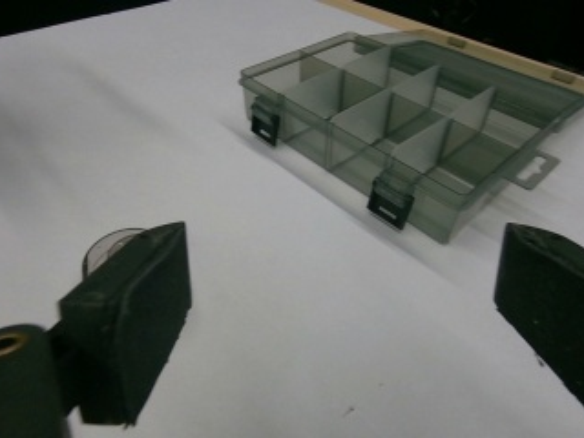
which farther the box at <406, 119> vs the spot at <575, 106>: spot at <575, 106>
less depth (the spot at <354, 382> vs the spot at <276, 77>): spot at <354, 382>
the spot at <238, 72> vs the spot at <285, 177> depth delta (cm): 11.4
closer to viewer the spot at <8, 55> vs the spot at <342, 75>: spot at <342, 75>
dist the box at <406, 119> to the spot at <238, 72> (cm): 18.8
